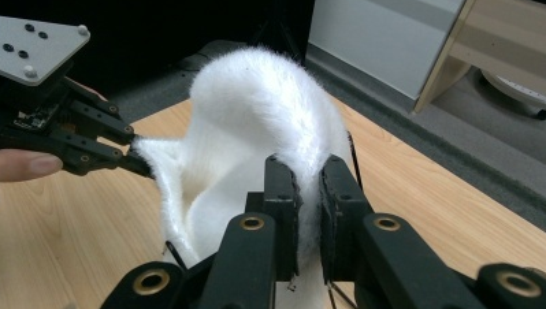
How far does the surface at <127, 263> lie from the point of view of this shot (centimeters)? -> 33.8 cm
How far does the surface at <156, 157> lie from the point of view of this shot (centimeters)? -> 23.7 cm
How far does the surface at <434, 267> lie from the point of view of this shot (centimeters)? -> 5.4 cm
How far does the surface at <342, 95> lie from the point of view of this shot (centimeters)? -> 159.5 cm
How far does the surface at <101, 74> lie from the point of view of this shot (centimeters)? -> 137.5 cm
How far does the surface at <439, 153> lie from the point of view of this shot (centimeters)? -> 131.0 cm
